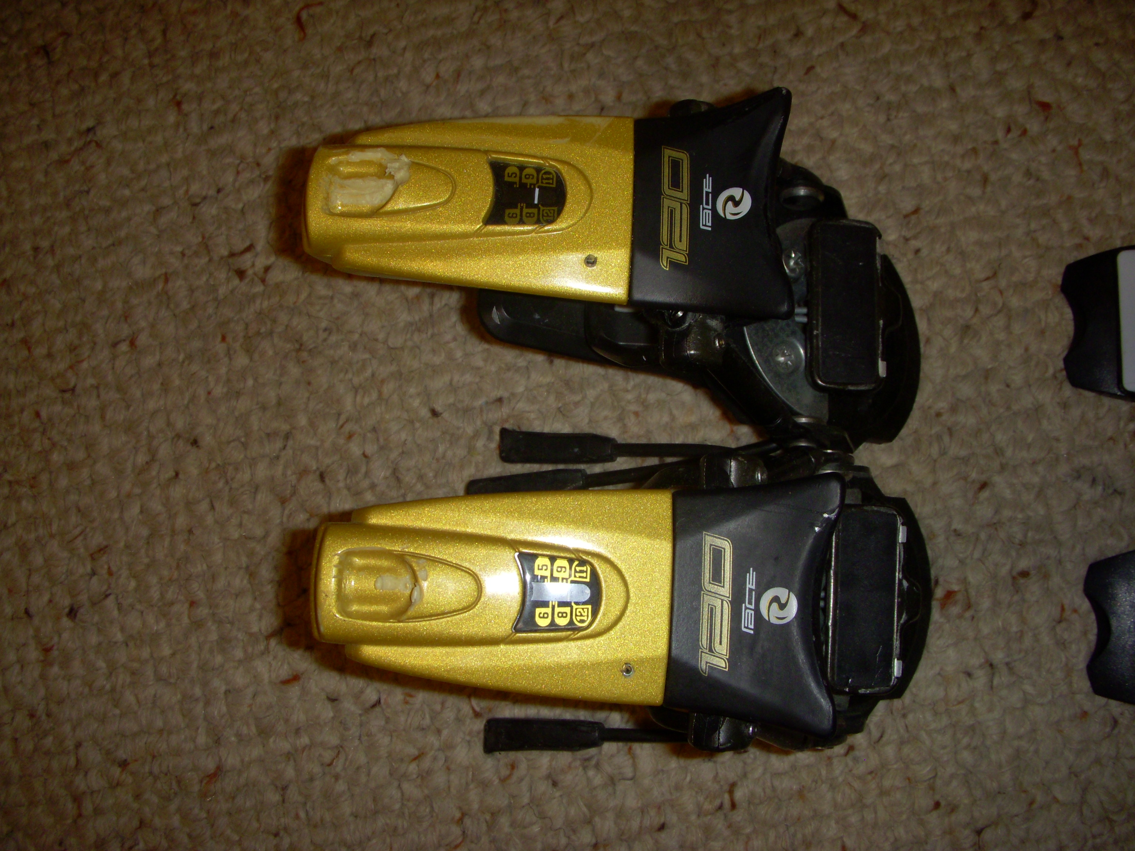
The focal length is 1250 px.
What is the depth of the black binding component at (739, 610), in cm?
40.5
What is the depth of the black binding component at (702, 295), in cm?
43.6
